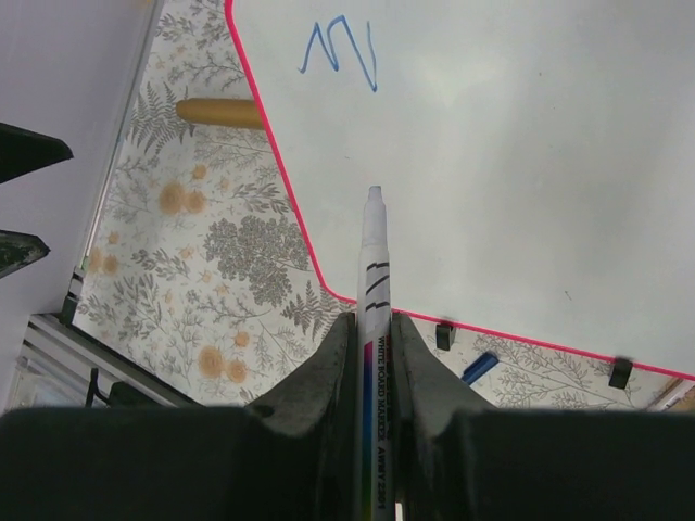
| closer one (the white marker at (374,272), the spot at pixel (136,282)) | white marker at (374,272) |
